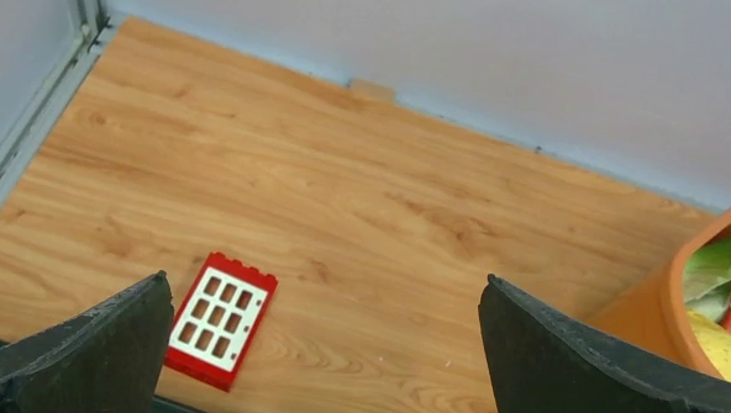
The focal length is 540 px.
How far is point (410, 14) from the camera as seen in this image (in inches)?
22.42

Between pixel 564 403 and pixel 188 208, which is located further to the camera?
pixel 188 208

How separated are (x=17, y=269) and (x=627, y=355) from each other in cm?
47.0

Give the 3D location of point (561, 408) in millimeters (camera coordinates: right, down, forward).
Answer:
(36, 37, 99)

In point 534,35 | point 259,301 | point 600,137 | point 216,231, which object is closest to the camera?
point 259,301

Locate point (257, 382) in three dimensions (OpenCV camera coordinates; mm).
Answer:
(-90, 146, 432)

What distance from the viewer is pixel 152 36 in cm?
59.5

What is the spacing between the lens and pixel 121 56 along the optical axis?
569 millimetres

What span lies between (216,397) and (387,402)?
14.4 centimetres

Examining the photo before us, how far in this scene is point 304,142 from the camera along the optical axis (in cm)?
57.8

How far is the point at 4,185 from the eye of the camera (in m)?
0.46

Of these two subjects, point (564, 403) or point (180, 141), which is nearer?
point (564, 403)

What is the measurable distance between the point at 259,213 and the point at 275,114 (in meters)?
0.13

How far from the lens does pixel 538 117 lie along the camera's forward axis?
659mm

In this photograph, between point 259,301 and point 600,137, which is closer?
point 259,301

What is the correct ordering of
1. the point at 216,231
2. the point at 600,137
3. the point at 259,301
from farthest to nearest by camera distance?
1. the point at 600,137
2. the point at 216,231
3. the point at 259,301

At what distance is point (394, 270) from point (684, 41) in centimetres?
36.5

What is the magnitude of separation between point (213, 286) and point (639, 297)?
0.35 meters

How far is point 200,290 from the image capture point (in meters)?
0.42

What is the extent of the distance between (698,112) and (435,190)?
12.06 inches

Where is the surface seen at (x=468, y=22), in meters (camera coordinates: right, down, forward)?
(0.106, -0.191, 0.569)

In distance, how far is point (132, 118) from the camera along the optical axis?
531mm

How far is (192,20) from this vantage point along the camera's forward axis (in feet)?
2.01
